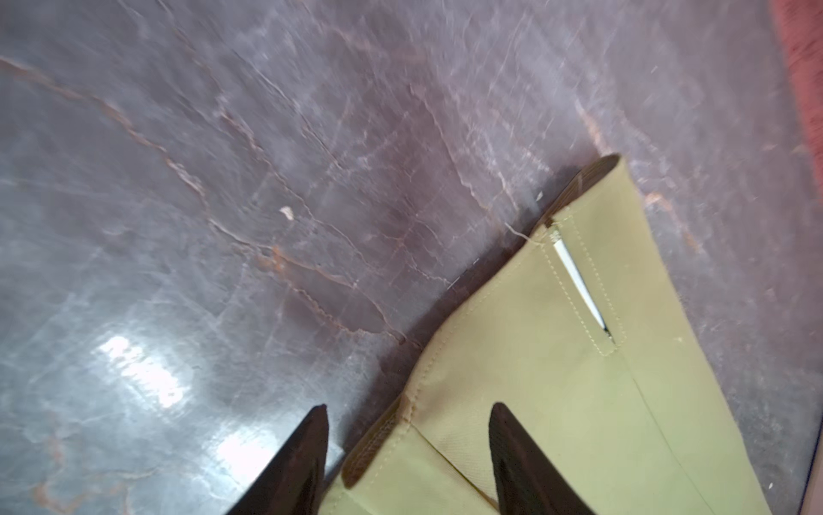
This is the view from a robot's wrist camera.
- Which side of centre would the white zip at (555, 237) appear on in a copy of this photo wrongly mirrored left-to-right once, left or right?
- Left.
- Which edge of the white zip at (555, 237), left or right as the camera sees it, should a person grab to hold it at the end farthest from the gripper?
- Right.
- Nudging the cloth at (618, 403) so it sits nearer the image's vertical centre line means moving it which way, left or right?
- Left.
